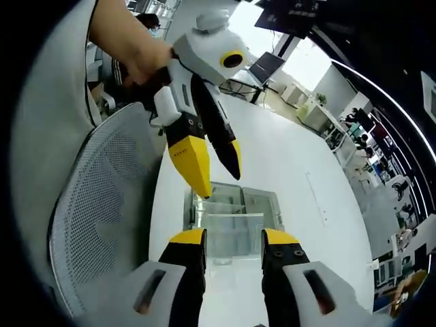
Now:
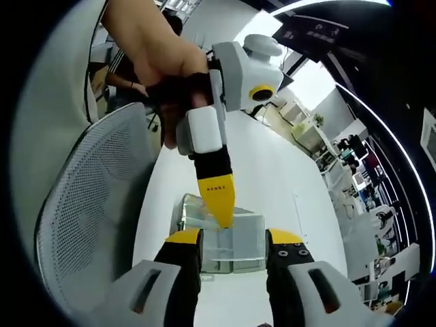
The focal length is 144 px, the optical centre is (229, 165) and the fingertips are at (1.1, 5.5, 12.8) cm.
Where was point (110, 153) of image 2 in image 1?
[116, 154]
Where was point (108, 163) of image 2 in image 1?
[116, 164]
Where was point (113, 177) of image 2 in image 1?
[123, 178]
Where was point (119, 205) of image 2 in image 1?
[134, 205]
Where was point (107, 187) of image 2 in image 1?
[119, 188]
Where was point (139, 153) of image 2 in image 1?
[145, 152]
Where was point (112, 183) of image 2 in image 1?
[122, 184]
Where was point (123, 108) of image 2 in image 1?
[123, 109]
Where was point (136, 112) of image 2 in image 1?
[136, 111]
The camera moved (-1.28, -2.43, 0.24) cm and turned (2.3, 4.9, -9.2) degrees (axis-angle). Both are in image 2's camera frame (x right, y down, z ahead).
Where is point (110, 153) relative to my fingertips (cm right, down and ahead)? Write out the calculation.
In image 1: (116, 154)
Lens distortion: too large to triangulate
Depth ≈ 18.5 cm
Right of the camera ≈ -20.7 cm
Down from the camera ≈ -2.1 cm
Offset = (right, down, depth) − fingertips = (-20.7, -2.1, 18.5) − (1.1, 5.5, 12.8) = (-21.8, -7.6, 5.7) cm
Between the fingers? no
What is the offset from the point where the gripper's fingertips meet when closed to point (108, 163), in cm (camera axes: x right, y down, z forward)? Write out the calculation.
In image 1: (116, 164)
Lens distortion: too large to triangulate
Depth ≈ 18.7 cm
Right of the camera ≈ -21.3 cm
Down from the camera ≈ -0.4 cm
Offset = (right, down, depth) − fingertips = (-21.3, -0.4, 18.7) − (1.1, 5.5, 12.8) = (-22.4, -5.9, 5.9) cm
Between the fingers? no
